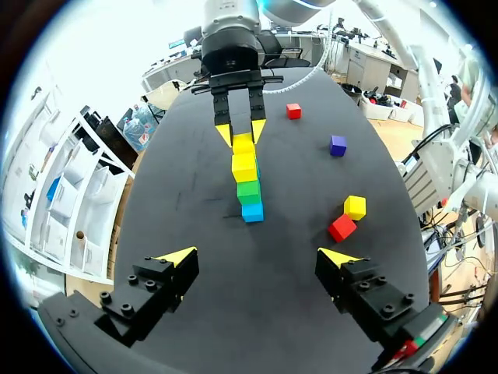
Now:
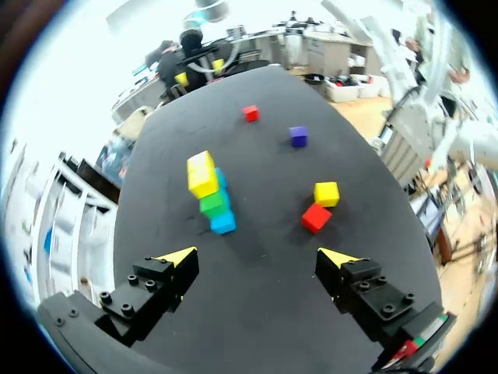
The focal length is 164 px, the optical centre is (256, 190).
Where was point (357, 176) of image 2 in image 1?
[383, 197]
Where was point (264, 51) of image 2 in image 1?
[305, 50]
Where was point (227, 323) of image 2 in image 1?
[233, 313]
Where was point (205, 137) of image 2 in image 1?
[245, 123]
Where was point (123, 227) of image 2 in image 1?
[139, 194]
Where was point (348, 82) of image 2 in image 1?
[382, 101]
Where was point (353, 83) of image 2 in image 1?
[387, 103]
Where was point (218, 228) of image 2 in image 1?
[248, 216]
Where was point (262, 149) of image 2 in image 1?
[301, 149]
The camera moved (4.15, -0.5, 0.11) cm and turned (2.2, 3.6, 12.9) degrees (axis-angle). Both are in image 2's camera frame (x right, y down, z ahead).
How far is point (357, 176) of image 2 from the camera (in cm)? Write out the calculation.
Match in image 1: (383, 197)
Lens distortion: too large to triangulate
Depth: about 26.6 cm
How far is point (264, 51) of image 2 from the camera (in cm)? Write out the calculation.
Match in image 1: (305, 50)
Lens distortion: too large to triangulate
Depth: about 213.5 cm
